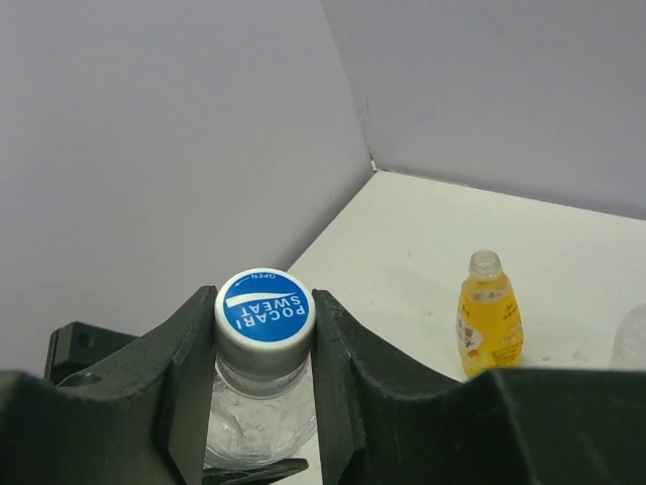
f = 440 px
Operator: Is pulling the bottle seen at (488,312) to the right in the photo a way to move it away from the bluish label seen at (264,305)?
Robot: yes
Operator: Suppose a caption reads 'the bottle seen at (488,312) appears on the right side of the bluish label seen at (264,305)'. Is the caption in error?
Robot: no
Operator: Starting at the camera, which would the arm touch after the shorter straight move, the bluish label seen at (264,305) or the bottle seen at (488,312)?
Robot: the bluish label
